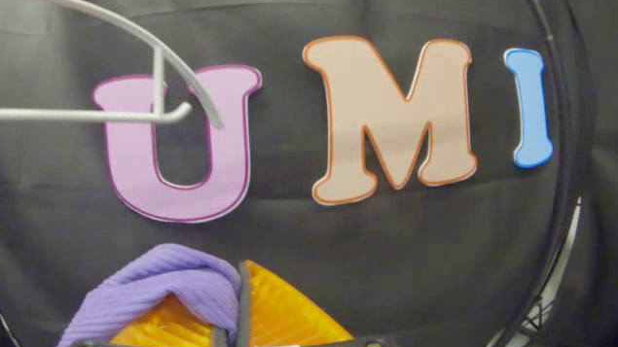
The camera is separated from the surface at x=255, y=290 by 11.7 centimetres.
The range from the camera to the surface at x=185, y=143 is 48.8 centimetres.
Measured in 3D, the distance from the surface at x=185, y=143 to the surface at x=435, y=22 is 55.9 centimetres.
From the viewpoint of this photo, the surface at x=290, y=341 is 8.6 centimetres away.
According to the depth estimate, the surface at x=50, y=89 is 40.4 centimetres from the camera.
